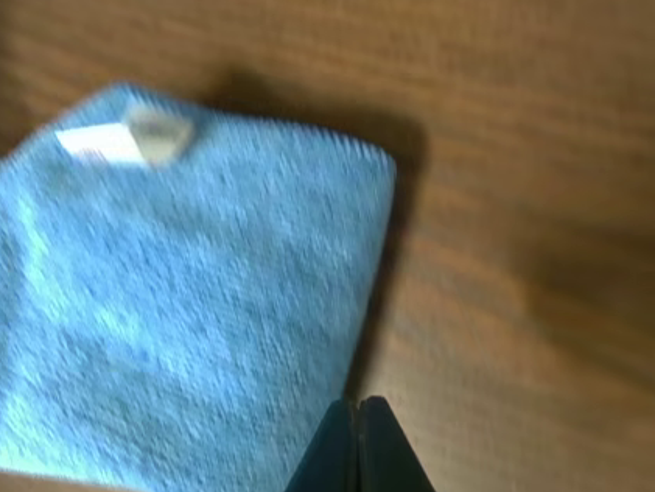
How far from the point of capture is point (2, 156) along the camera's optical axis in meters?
0.229

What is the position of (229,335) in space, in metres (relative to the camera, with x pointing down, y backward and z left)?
(0.024, -0.138, 0.026)

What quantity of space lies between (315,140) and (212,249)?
4.2cm

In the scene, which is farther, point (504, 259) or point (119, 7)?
point (119, 7)

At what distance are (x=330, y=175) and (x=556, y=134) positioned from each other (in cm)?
7.1

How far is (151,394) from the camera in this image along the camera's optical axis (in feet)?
0.469

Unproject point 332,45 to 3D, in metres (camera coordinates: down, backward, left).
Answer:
(-0.070, -0.178, -0.002)

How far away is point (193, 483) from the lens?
0.454 ft

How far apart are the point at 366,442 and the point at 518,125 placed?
0.386 feet

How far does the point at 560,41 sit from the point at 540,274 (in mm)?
72

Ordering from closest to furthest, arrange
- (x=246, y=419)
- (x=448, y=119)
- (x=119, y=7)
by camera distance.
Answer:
(x=246, y=419) → (x=448, y=119) → (x=119, y=7)

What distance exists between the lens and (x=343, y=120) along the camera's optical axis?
0.573 feet

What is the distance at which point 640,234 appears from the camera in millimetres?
141

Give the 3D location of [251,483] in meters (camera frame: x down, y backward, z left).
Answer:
(0.064, -0.137, 0.021)

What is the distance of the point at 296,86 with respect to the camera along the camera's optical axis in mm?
182

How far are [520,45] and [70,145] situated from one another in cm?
14.0

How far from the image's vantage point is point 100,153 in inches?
5.86

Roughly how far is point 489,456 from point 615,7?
0.141 meters

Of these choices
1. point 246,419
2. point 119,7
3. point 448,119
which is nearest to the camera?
point 246,419

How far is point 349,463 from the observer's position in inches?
2.74

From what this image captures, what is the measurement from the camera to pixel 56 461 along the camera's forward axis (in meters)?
0.149

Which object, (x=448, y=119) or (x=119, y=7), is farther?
(x=119, y=7)
